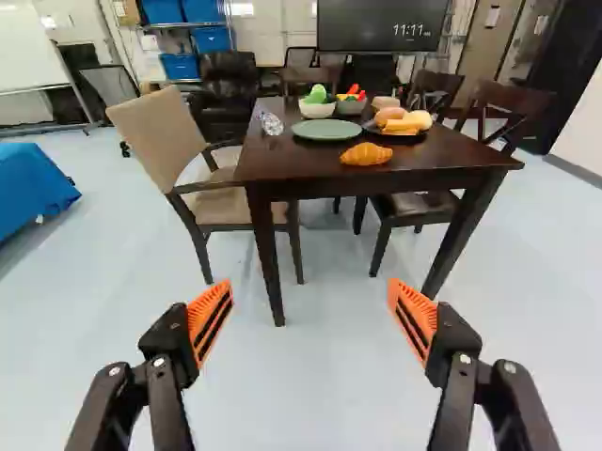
Distance of the white bowl seen at (317, 109) from the lens in mm? Digits only.
948
Guess how far the point at (506, 394) is from the lens. (Unit: mm) Digits only.
94
What's the depth to the point at (76, 305) in mm? Digits only.
1063
Has the point at (52, 221) got more than 1000 millimeters of space between it and the camera? Write 1 for yes and 0 for no.
1
Give an estimate of the distance between the white bowl seen at (317, 109) and the point at (506, 394). (Unit: mm) Digits only.
1043
If I'm looking through this camera, how far away is the point at (419, 335) in mm? Digits only.
133
Estimate depth: the point at (484, 248). (Unit: mm) Digits only.
1397
Quick one: depth of the point at (326, 55) in mm? Digits only.
3454
